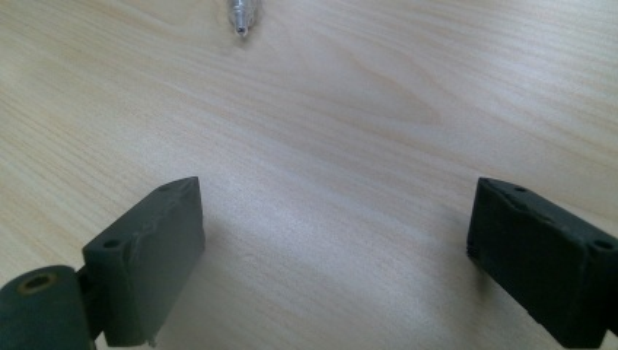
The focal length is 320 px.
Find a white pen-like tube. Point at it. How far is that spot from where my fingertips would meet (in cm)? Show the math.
Where the fingertips would meet: pixel (333, 199), depth: about 11.2 cm
White pen-like tube: pixel (241, 22), depth: about 13.8 cm
Forward = object depth - fingertip depth = 13.8 - 11.2 = 2.6 cm
Right of the fingertips: about -3.8 cm
Down from the fingertips: about -7.6 cm
Straight-line distance = sqrt(forward^2 + right^2 + down^2) = sqrt(2.6^2 + (-3.8)^2 + (-7.6)^2) = 8.9 cm
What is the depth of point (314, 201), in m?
0.107
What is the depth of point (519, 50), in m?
0.140
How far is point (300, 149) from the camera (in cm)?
11.7
